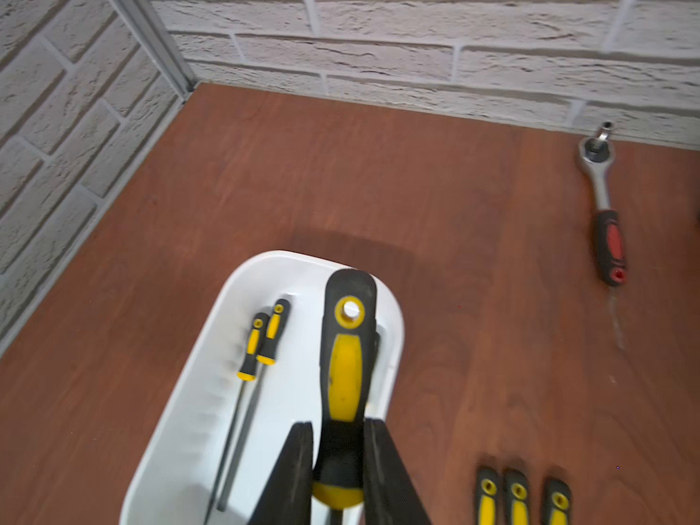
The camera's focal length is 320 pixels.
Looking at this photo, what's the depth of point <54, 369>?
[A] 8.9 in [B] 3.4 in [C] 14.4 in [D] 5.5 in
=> C
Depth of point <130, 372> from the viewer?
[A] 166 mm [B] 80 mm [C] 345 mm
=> C
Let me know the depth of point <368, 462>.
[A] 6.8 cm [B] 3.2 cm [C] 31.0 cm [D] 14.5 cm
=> A
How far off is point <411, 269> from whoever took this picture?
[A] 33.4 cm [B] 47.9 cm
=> A
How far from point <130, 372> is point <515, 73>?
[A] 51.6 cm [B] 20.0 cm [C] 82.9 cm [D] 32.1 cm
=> A
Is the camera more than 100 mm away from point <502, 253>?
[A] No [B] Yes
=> B
